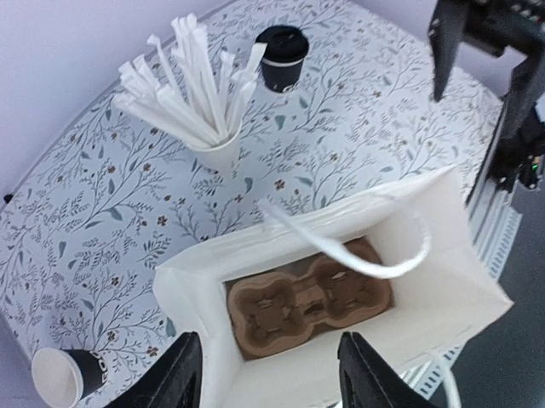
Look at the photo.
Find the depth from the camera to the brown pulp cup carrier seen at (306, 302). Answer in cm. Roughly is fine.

approximately 35 cm

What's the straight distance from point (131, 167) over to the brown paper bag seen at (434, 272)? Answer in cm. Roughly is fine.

approximately 48 cm

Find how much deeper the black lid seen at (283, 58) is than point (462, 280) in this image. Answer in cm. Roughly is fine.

approximately 23 cm

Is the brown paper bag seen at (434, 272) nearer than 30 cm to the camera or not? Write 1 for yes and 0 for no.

1

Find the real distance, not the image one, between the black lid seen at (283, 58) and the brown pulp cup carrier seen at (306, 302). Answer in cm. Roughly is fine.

approximately 36 cm

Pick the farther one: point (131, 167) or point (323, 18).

point (323, 18)

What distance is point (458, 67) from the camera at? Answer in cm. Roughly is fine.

approximately 56 cm

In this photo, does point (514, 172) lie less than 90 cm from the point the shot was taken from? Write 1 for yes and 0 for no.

1

